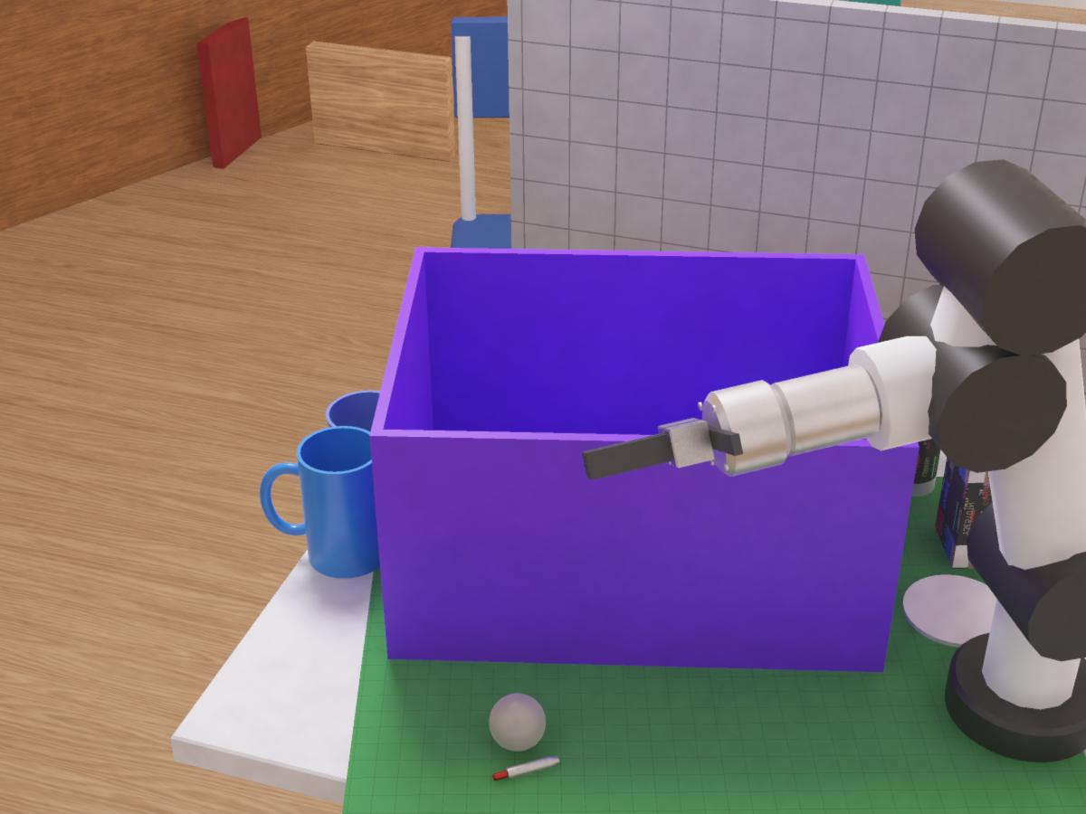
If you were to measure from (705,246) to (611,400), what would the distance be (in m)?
0.372

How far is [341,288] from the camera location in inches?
144.38

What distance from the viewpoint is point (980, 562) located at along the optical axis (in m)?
1.131

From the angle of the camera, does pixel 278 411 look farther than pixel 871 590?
Yes

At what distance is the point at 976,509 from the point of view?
1.302 metres

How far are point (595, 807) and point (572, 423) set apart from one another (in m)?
0.444

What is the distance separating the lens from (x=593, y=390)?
144.0 centimetres

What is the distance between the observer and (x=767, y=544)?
1164mm

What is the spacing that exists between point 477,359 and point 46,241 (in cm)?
275.0

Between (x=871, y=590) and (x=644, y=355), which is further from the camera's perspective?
(x=644, y=355)

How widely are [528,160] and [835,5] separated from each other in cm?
39.4

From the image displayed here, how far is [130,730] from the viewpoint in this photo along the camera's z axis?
2448 mm

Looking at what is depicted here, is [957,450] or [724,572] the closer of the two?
[957,450]

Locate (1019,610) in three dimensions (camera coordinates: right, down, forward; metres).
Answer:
(0.336, 0.144, 1.079)

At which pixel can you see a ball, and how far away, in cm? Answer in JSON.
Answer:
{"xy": [517, 722], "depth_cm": 113.4}

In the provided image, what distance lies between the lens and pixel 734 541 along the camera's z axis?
1164 mm

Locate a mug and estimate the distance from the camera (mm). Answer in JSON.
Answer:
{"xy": [332, 501], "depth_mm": 1285}

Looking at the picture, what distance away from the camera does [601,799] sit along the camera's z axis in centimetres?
112.0

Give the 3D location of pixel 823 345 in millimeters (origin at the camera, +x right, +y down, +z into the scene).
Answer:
(256, -57, 1402)
